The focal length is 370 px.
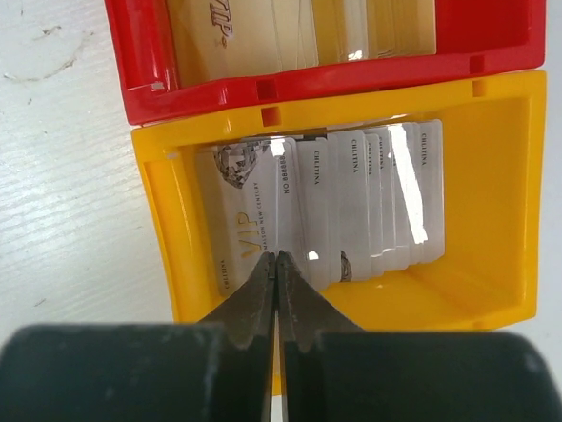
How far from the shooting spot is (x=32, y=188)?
192mm

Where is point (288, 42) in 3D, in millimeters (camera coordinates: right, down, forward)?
(4, -87, 194)

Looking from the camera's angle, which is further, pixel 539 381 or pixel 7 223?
pixel 7 223

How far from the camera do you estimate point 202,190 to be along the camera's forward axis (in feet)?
0.67

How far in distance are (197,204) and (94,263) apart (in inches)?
3.03

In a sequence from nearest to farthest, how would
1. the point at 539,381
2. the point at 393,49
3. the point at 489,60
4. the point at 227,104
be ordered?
the point at 539,381 < the point at 227,104 < the point at 489,60 < the point at 393,49

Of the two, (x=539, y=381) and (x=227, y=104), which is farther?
(x=227, y=104)

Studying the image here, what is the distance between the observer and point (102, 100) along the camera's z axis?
0.19 m

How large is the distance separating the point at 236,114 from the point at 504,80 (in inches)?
4.51

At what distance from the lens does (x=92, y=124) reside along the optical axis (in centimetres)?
19.4

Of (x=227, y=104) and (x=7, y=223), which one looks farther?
(x=7, y=223)

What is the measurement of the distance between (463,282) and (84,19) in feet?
0.79

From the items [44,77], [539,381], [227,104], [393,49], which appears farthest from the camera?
[393,49]

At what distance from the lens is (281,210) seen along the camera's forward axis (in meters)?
0.21

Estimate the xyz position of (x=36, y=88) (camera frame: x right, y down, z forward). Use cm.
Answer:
(-12.2, -6.1, 18.5)

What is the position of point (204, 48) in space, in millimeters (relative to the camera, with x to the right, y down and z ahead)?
(-39, -83, 191)

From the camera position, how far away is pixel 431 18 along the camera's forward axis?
20.7cm

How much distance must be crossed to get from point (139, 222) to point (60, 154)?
53 mm

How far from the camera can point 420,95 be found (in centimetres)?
15.0

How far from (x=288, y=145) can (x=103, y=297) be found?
13.5cm

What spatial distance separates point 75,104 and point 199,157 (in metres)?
0.07

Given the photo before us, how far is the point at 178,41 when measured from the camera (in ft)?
0.62

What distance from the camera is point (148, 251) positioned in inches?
8.31
